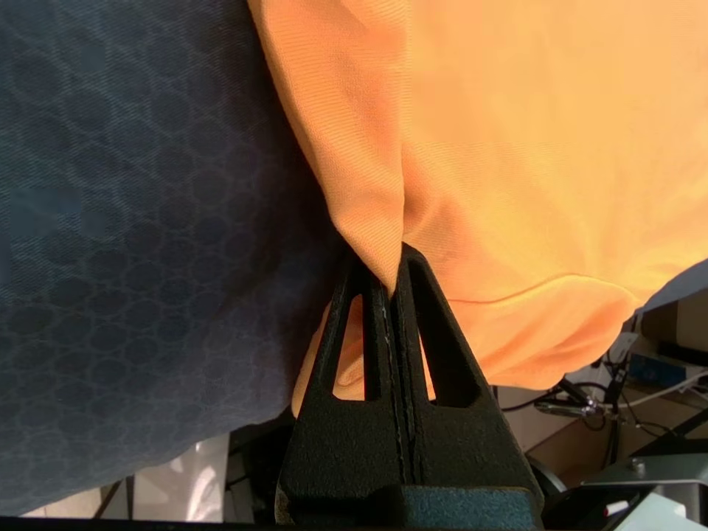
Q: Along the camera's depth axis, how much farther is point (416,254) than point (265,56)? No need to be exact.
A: 28 millimeters
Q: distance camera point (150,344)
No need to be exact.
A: 101 millimeters
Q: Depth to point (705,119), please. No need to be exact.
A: 207 millimeters
